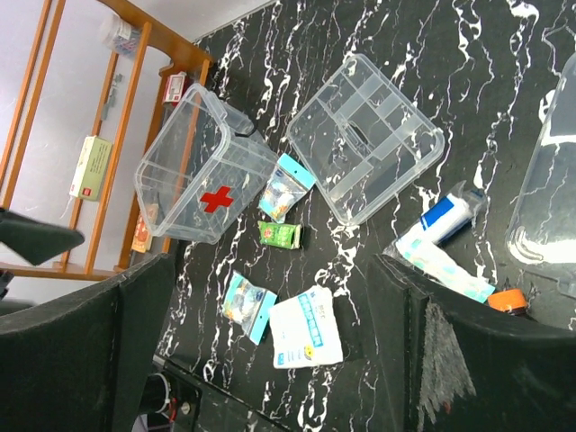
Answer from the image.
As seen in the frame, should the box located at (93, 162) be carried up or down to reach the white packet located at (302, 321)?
down

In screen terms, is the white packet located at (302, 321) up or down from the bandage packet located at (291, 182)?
down

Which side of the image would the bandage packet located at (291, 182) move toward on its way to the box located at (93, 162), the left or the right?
left

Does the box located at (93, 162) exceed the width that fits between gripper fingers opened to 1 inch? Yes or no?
yes

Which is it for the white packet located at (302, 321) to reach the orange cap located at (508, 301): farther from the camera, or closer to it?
closer

